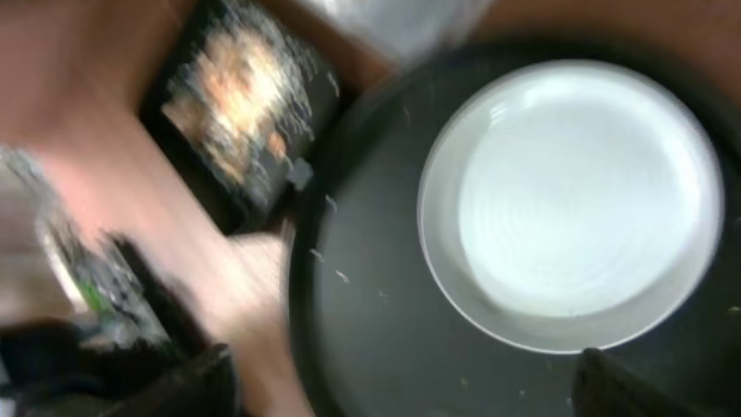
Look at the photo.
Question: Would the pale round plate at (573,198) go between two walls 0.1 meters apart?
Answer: no

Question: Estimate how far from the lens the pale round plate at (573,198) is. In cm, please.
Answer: 30.1 centimeters

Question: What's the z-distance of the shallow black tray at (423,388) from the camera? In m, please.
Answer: 0.339 meters

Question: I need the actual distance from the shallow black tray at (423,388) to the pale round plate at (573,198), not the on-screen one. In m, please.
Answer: 0.176 meters

